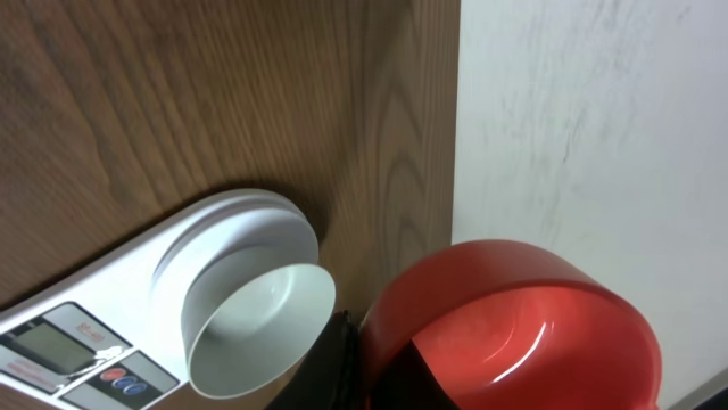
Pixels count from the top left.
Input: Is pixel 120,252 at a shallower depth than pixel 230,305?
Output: Yes
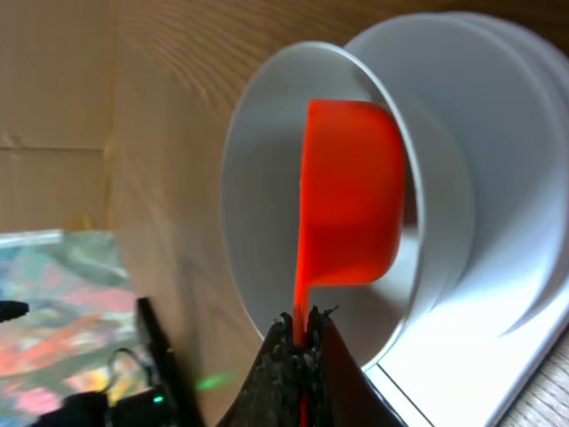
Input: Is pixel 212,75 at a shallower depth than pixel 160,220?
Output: Yes
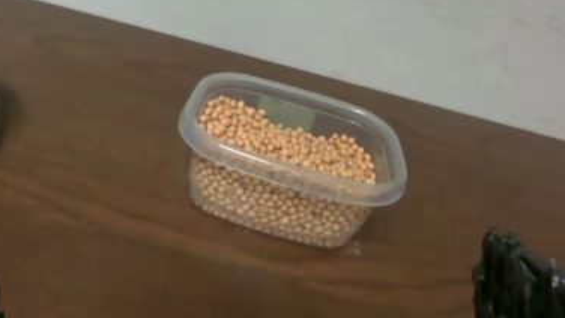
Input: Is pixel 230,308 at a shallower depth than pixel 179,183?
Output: Yes
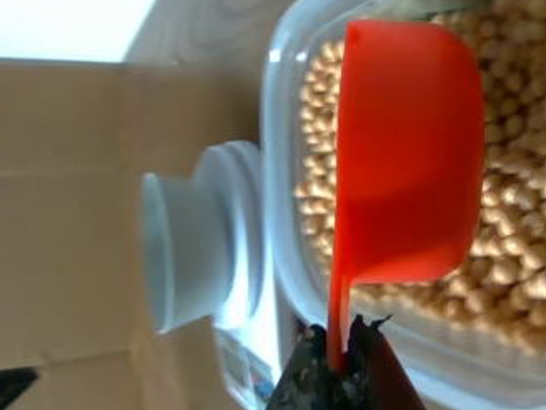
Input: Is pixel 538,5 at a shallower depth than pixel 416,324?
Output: Yes
